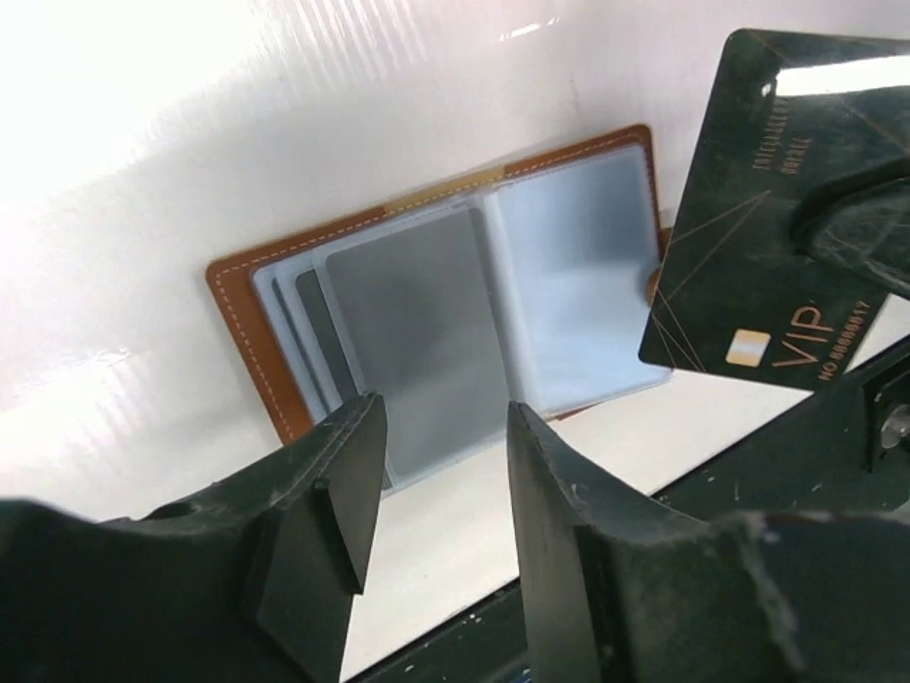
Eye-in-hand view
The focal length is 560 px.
(1) Judging by the photo, is the card holder at column 485, row 290 left of the gripper fingertips or right of them?
Solution: right
(2) Determine whether the gripper fingers lie to the left or right of the black card in image coordinates.
Solution: left
(3) camera-relative depth of the black card versus the card holder at column 485, row 290: closer or farther?
Solution: closer
(4) On screen, must the card holder at column 485, row 290 move down or up to reach the black card?
Solution: up
